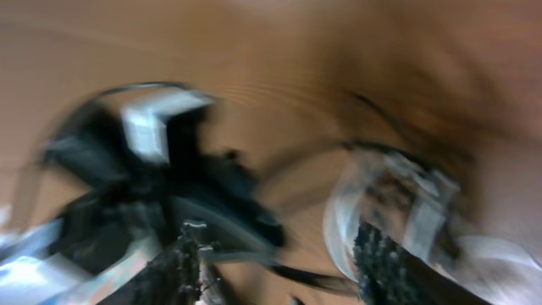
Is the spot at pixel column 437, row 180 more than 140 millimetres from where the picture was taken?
Yes.
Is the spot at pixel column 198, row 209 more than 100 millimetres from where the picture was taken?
Yes.
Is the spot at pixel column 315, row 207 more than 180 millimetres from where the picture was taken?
Yes.
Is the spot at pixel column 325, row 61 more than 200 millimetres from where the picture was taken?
Yes.
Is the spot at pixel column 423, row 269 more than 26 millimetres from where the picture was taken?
Yes.
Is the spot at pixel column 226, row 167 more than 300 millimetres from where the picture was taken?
No.
